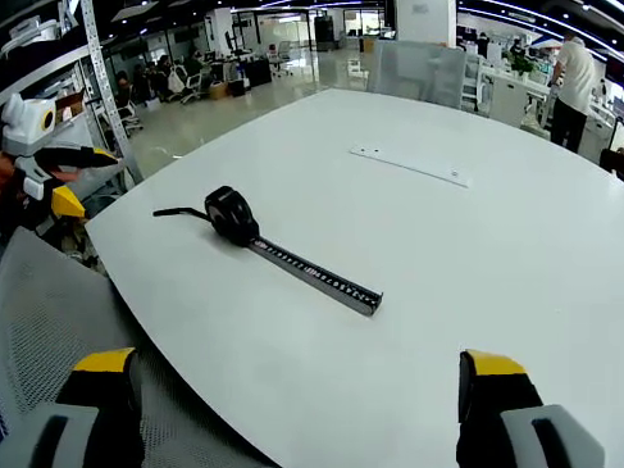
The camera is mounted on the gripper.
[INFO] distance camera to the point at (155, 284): 377 millimetres
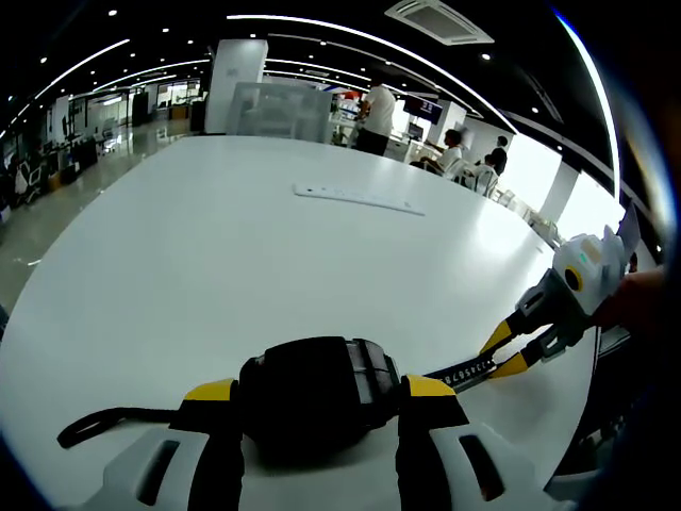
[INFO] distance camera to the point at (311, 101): 788 millimetres
